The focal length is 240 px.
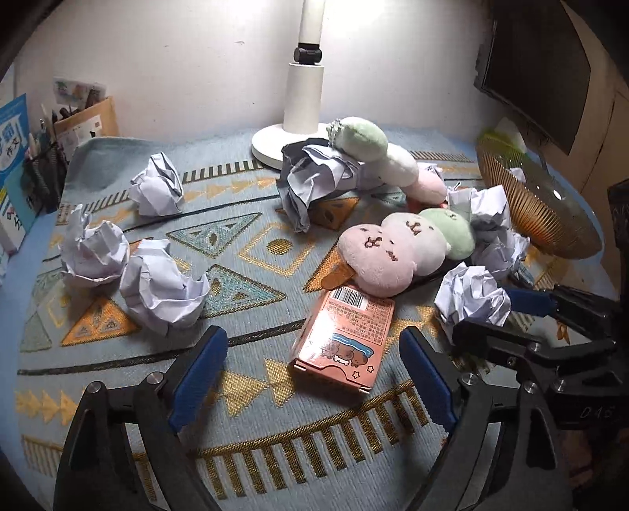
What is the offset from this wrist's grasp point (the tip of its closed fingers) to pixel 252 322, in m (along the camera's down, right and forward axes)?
(0.000, -0.034, 0.006)

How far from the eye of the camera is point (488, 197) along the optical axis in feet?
0.447

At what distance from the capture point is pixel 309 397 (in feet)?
0.363

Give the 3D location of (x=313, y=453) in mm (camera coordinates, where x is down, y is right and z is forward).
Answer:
(93, 1, 91)

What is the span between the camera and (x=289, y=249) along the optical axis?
17.6 cm

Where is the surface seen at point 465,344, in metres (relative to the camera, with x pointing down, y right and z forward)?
(0.043, 0.081, 0.103)

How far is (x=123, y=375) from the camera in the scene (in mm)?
99

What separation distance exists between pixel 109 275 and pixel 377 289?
175mm

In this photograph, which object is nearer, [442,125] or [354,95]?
[354,95]

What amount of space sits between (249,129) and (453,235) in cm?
32.0

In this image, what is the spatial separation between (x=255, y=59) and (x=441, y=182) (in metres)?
0.295

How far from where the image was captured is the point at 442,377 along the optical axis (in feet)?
0.228

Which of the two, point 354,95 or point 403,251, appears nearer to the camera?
point 403,251

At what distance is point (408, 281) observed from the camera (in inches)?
5.06

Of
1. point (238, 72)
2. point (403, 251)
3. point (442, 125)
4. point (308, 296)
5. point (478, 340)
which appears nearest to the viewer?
point (478, 340)

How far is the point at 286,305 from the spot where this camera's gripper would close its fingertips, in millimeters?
23

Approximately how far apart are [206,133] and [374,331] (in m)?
0.348

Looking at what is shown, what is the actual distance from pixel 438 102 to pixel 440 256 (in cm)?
45.0

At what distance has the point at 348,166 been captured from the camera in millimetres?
154

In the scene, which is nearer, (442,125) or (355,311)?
(355,311)

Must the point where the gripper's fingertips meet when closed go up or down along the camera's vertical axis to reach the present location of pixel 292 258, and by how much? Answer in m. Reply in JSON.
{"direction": "up", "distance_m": 0.038}

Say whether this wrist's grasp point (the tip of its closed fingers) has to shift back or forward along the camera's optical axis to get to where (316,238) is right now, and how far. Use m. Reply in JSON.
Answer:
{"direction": "forward", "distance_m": 0.056}

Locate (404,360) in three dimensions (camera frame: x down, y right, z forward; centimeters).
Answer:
(4.8, 4.6, 10.7)

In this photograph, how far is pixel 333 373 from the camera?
103mm

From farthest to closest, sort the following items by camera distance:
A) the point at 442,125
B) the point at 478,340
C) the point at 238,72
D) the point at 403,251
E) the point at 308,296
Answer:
the point at 442,125 → the point at 238,72 → the point at 308,296 → the point at 403,251 → the point at 478,340

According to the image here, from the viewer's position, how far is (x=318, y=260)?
172mm

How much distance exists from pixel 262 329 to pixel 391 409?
0.086m
